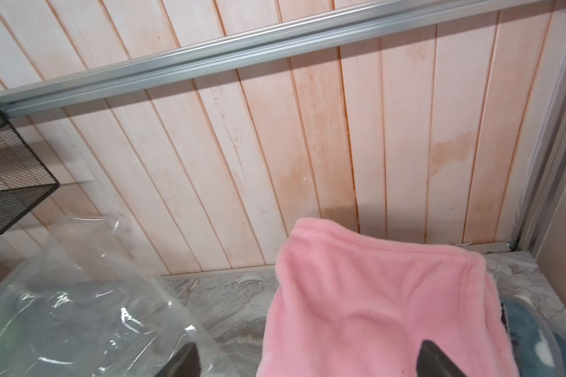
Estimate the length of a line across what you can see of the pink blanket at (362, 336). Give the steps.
Physical size ≈ 24.1 cm
Edges: (267, 317), (517, 369)
Size in the image = √((517 − 267)² + (369 − 317)²) = 255 px
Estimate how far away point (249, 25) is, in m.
0.346
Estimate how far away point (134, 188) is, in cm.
51.7
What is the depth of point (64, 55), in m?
0.379
